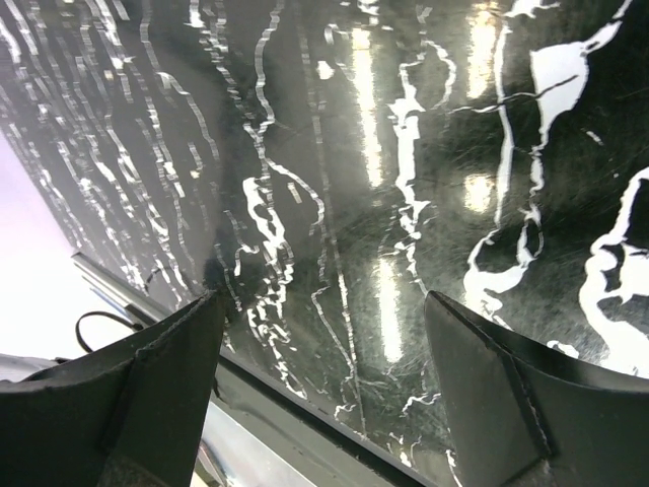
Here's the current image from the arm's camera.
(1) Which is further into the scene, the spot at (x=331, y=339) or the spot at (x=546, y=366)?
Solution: the spot at (x=331, y=339)
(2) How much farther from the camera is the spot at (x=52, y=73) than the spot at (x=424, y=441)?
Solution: approx. 3.1 inches
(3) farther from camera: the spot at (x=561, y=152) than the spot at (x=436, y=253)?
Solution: nope
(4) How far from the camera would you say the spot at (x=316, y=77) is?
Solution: approx. 6.0 inches
